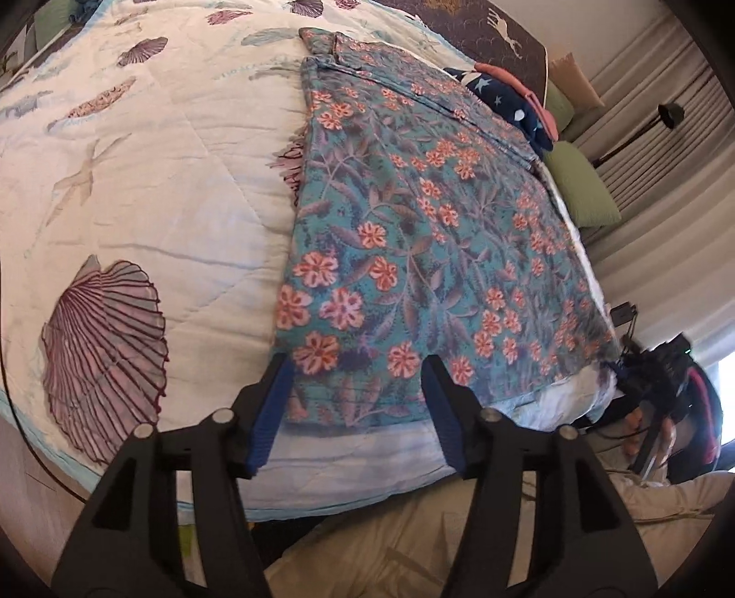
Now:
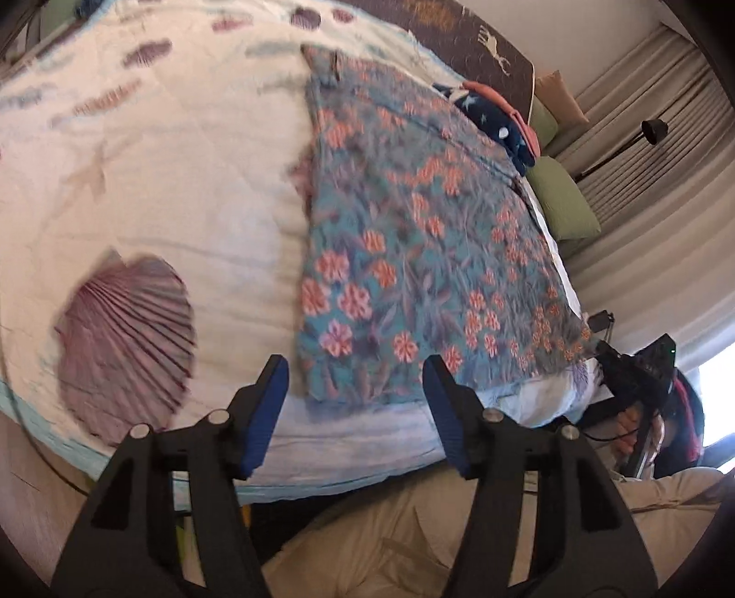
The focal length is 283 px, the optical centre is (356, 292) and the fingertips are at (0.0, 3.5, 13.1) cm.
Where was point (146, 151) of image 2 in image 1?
[134, 149]
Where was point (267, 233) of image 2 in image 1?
[249, 230]
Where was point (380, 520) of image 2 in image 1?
[383, 530]
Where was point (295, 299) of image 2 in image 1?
[274, 306]
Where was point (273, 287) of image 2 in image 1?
[251, 293]
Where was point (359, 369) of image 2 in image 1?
[343, 386]
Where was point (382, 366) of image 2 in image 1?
[372, 382]
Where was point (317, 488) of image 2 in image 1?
[308, 511]
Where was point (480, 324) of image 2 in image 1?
[500, 326]
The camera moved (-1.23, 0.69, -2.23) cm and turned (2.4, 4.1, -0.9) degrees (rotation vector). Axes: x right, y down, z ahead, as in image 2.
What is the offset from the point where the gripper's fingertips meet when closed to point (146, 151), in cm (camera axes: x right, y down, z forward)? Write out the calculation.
In image 1: (134, 149)
Lens distortion: too large to triangulate
Depth by eye ≈ 16.5 cm
Right of the camera ≈ -17.6 cm
Down from the camera ≈ -11.8 cm
Offset = (right, down, depth) - fingertips = (-17.6, -11.8, 16.5) - (0.0, 3.5, 13.1) = (-17.6, -15.3, 3.4) cm
Would the fingertips close on that exact spot? no
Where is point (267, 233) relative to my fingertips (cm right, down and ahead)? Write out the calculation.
In image 1: (249, 230)
Lens distortion: small
Corrected for the turn = (249, 230) rotated by (-2.4, -4.1, 0.9) degrees = (227, 239)
Parallax in x = 227 - 267 = -40 px
Pixels from centre = 227 - 356 = -129 px
Depth = (focal length × move right - pixels from centre × move ahead) / parallax = (283 × (-1.23) - (-129) × (-2.23)) / (-40) = (-348.09 - 287.67) / (-40) = -635.76 / (-40) = 15.9 cm
Right of the camera ≈ -5.3 cm
Down from the camera ≈ -3.5 cm
Offset = (right, down, depth) - fingertips = (-5.3, -3.5, 15.9) - (0.0, 3.5, 13.1) = (-5.3, -7.0, 2.8) cm
Would the fingertips close on that exact spot? no
